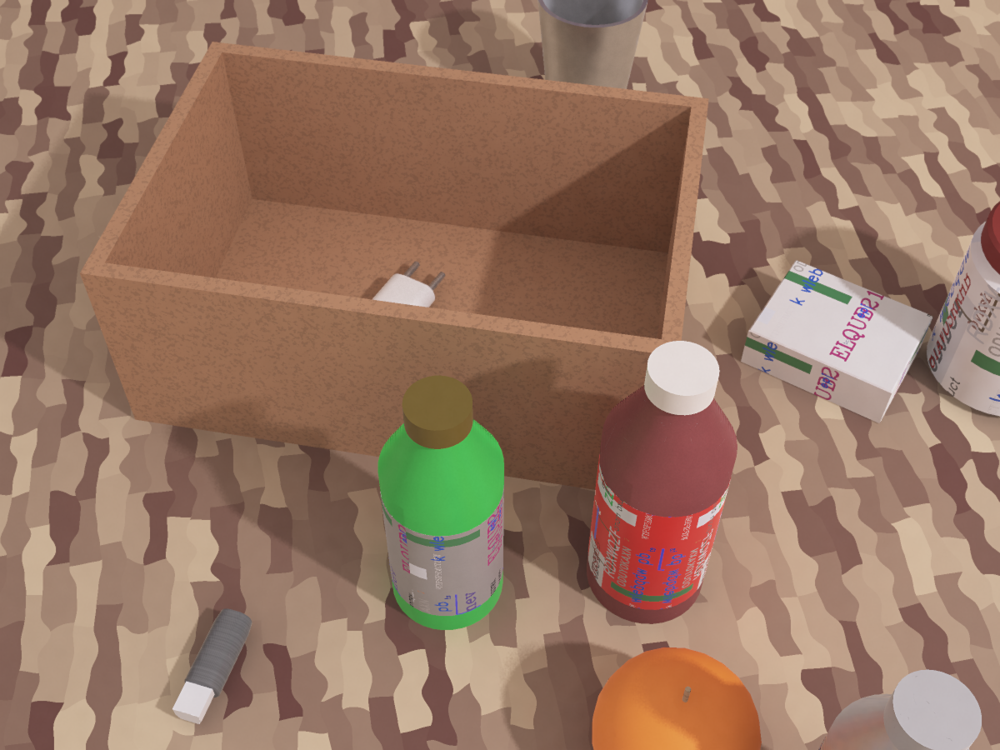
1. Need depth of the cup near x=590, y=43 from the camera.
~779 mm
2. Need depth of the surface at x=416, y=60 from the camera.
~910 mm
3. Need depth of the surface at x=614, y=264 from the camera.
~766 mm
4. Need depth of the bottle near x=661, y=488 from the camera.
~516 mm
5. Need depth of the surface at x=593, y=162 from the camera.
~728 mm
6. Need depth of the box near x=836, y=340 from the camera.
~690 mm
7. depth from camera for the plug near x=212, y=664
~574 mm
